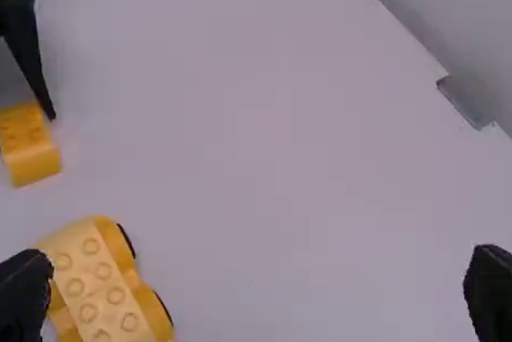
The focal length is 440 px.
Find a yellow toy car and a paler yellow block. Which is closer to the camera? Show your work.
Yellow toy car: at (112, 322), depth ≈ 23.4 cm
Paler yellow block: at (29, 152), depth ≈ 29.2 cm
Depths: 23.4 < 29.2
Closer: yellow toy car
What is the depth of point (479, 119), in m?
0.447
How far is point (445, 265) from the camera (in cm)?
34.3
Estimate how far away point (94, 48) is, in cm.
37.6
